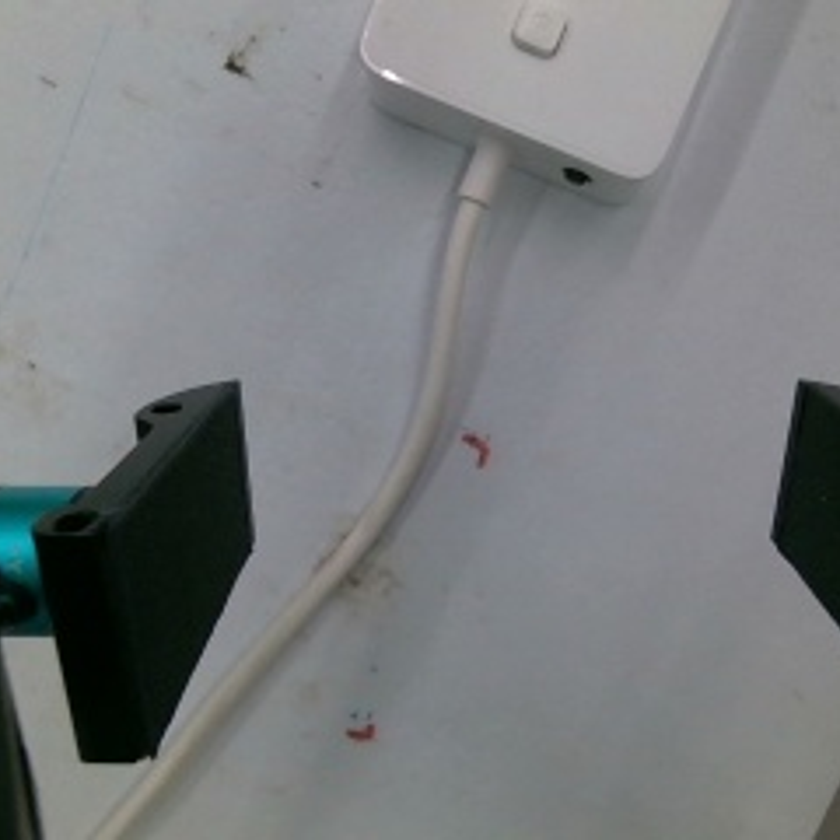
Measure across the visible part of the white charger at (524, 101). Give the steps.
Real size ≈ 8.5 cm
Edge pixels: (376, 101), (687, 101)
Size in pixels = 687 - 376 = 311 px
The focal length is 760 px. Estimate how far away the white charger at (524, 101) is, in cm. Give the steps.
Distance from the camera = focal length × real size / size in pixels = 760 × 8.5 / 311 = 20.8 cm
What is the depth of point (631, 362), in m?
0.23
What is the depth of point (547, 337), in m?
0.23
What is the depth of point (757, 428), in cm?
22.9
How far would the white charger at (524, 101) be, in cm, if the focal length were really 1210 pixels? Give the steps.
Distance from the camera = focal length × real size / size in pixels = 1210 × 8.5 / 311 = 33.1 cm
